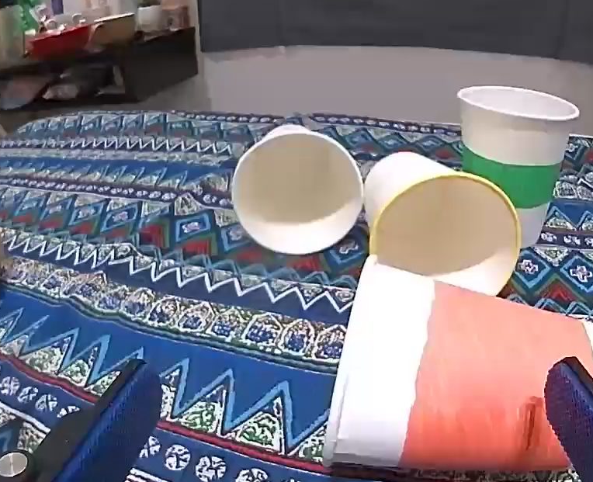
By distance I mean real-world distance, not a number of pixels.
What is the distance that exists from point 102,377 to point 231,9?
3.704 ft

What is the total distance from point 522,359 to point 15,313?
0.26 m

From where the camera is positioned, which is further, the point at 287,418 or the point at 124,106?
the point at 124,106

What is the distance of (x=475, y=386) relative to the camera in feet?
0.40

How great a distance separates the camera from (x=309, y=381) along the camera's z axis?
0.20 m

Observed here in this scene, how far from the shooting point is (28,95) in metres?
1.12

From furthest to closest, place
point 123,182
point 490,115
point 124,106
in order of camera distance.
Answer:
point 124,106
point 123,182
point 490,115

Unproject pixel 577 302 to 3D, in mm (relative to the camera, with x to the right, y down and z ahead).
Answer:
(152, 35, 226)

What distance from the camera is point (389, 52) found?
1.07m

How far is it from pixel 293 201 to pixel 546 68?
0.97 m

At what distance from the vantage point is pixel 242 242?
0.995 ft

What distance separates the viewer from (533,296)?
0.770 ft

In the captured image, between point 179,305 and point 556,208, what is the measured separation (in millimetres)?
274

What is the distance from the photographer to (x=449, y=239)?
0.23 metres

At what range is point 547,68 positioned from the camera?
96.8 centimetres

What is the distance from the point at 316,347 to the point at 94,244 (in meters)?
0.18

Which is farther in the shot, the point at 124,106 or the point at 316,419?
the point at 124,106

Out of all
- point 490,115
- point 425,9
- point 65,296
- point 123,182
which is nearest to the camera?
point 490,115

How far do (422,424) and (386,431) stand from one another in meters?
0.01

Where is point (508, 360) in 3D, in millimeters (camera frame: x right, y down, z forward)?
(60, 35, 124)

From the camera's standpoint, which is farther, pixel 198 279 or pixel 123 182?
pixel 123 182

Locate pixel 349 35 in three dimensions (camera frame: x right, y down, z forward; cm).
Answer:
(12.0, -49.4, 106.8)

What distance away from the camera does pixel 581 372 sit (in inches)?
3.68
